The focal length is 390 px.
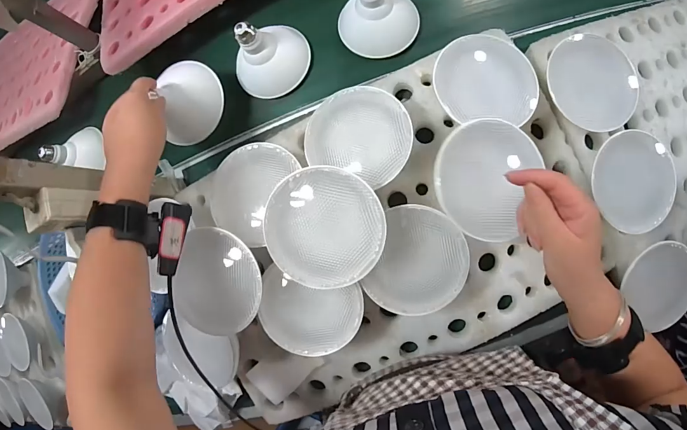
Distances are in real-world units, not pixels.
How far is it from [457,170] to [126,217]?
30.5 centimetres

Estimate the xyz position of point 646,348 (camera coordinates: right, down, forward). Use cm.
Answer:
(28.2, 13.0, 26.9)

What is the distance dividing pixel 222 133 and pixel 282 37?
0.560ft

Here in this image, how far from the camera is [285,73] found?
50.9 cm

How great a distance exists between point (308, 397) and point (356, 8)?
0.534 meters

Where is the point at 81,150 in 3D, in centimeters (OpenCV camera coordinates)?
(-45.6, -10.6, 55.9)

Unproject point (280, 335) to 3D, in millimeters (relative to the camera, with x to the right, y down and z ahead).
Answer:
(-71, 135, 419)

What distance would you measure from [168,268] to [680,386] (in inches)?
20.75

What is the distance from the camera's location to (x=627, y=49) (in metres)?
0.413

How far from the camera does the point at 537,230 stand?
296 millimetres

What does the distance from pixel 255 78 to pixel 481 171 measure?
32.8 centimetres

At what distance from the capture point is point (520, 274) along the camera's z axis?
461 mm

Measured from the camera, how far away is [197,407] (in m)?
0.535

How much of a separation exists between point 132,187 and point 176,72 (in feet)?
0.738

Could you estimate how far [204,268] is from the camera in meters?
0.418

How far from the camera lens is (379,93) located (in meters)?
0.409

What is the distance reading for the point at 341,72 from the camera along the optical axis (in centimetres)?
52.9

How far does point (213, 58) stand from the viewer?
550 millimetres
